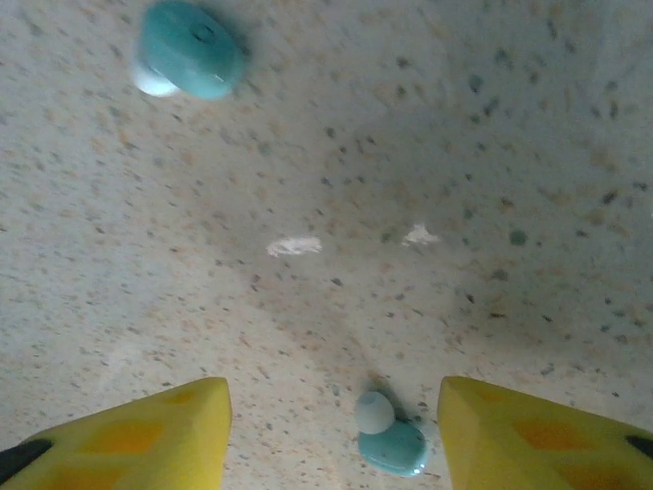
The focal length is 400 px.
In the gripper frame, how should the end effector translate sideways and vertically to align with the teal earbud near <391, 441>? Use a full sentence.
Aligning the claw with the teal earbud near <391, 441> in the gripper frame takes 18 mm right and 33 mm down.
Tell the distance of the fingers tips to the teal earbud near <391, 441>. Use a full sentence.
Measured from the fingertips, the teal earbud near <391, 441> is 40 mm away.
